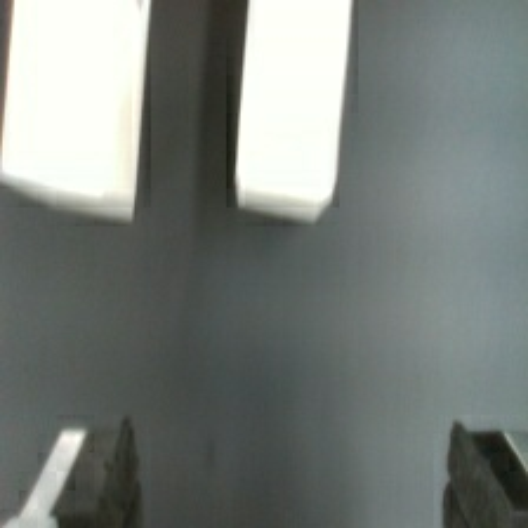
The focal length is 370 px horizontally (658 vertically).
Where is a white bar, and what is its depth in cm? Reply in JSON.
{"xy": [293, 78], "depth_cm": 11.2}
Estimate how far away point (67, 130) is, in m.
0.109
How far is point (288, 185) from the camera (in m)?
0.111
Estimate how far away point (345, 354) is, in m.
0.143
